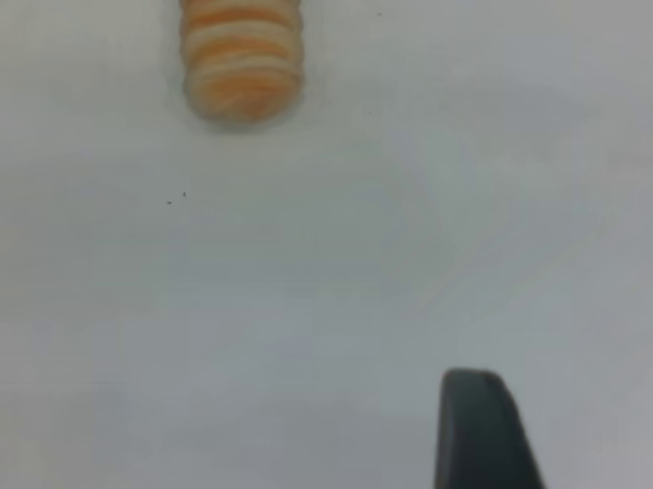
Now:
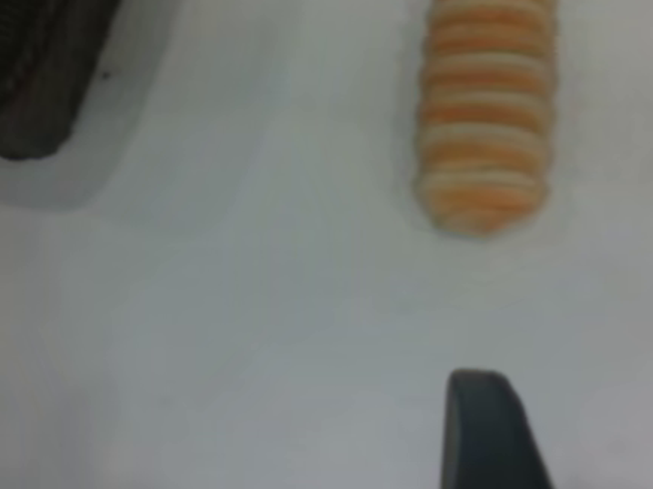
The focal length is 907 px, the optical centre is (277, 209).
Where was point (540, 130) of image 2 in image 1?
[289, 26]
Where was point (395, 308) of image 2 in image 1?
[181, 200]
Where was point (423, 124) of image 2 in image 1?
[186, 34]
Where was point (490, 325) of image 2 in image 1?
[268, 203]
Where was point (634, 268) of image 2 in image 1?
[383, 143]
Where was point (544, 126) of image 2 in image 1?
[293, 24]
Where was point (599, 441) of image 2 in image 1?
[371, 284]
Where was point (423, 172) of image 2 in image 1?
[190, 72]
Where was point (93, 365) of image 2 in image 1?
out of view
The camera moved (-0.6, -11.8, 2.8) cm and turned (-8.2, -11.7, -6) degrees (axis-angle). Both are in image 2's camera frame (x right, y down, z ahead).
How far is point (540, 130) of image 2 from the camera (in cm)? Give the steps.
In image 1: (289, 26)
Lens distortion: small
With the camera's turn undone = (289, 26) rotated by (8.2, 11.7, 6) degrees = (510, -109)
Disparity in y = -109 - 130 = -239 px
Pixels from centre = -109 - 209 = -318 px
Depth = (focal length * move down - pixels from centre * move ahead) / disparity = (907 * (-11.8) - (-318) * 2.8) / (-239) = (-10702.6 - (-890.4)) / (-239) = -9812.2 / (-239) = 41.1 cm
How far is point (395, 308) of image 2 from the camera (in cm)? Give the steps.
In image 1: (181, 200)
Lens distortion: small
With the camera's turn undone = (181, 200) rotated by (8.2, 11.7, 6) degrees = (375, 69)
Disparity in y = 69 - 308 = -239 px
Pixels from centre = 69 - 209 = -140 px
Depth = (focal length * move down - pixels from centre * move ahead) / disparity = (907 * (-11.8) - (-140) * 2.8) / (-239) = (-10702.6 - (-392)) / (-239) = -10310.6 / (-239) = 43.1 cm
